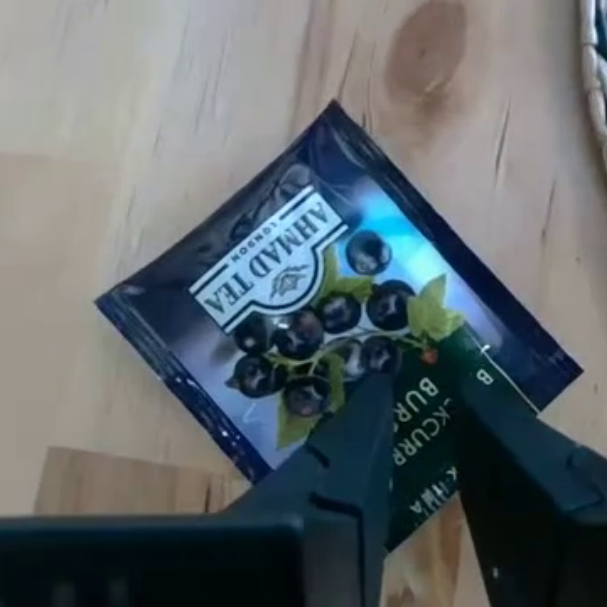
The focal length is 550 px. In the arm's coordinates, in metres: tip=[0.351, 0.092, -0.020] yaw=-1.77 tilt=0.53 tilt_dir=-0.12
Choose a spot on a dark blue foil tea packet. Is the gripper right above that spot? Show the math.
Dark blue foil tea packet: at (324, 287)
Spot straight below the gripper: (431, 398)
Offset right in the picture ≈ -0.020 m
Offset up in the picture ≈ 0.019 m
Picture right, in the arm's axes = (cos(yaw), sin(yaw)) = (cos(-1.77), sin(-1.77)) = (-0.198, -0.980)
Picture up, in the arm's axes = (-sin(yaw), cos(yaw)) = (0.980, -0.198)
Move = offset right × picture right + offset up × picture up = -0.020 × (-0.198, -0.980) + 0.019 × (0.980, -0.198) = (0.023, 0.016) m
New position = tip + move = (0.351, 0.092) + (0.023, 0.016) = (0.374, 0.108) m
Length of the move = √(0.023² + 0.016²) = 0.028 m
Lined up (within 0.02 m)? 0.028 ≥ 0.02, so no
